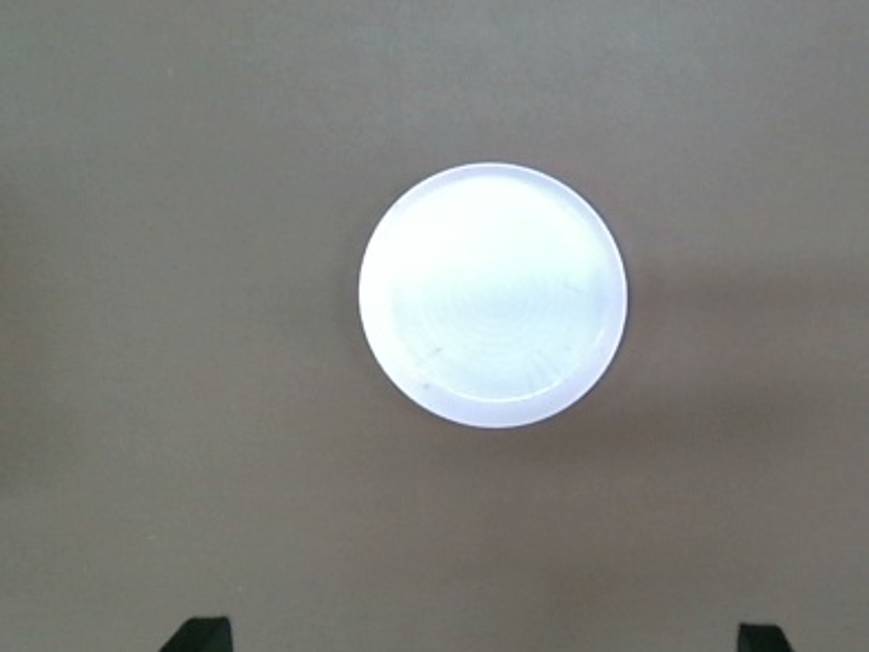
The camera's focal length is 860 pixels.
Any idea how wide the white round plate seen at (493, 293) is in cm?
18.7
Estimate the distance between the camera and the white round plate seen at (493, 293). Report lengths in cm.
60.4
